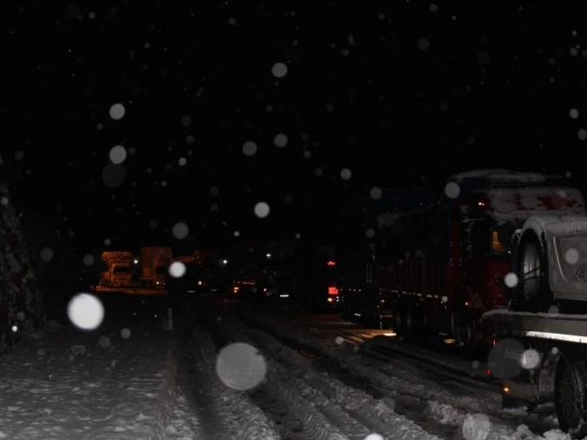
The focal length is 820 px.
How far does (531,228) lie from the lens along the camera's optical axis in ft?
35.7

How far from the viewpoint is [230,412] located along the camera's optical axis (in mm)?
11841

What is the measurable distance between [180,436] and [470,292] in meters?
9.79

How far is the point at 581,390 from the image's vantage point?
906 centimetres

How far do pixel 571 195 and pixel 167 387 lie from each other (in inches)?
383

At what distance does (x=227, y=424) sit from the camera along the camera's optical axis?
10950mm

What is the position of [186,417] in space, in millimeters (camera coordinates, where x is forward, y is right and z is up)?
(11281, -1483, -2734)

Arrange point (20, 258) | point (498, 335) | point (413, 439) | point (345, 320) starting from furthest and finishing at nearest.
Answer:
point (345, 320), point (20, 258), point (498, 335), point (413, 439)

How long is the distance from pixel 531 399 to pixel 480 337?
738 centimetres

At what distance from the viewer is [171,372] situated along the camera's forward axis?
15.6 m

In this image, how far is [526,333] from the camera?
1024 centimetres

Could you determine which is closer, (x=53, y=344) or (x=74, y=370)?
(x=74, y=370)

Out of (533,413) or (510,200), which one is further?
(510,200)

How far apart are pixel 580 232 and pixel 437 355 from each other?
1027cm

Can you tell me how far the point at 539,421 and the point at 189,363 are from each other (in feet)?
28.8

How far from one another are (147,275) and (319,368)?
62.7m

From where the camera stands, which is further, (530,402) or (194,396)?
(194,396)

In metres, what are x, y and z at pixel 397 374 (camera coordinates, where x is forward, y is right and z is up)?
(15.77, 2.01, -2.98)

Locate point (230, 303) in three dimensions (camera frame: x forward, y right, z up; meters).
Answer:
(44.67, -3.44, -4.56)

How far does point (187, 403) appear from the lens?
12.6m

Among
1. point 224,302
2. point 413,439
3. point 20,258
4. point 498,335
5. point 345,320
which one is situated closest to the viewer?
point 413,439

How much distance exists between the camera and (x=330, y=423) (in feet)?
35.6

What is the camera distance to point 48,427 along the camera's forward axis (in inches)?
376
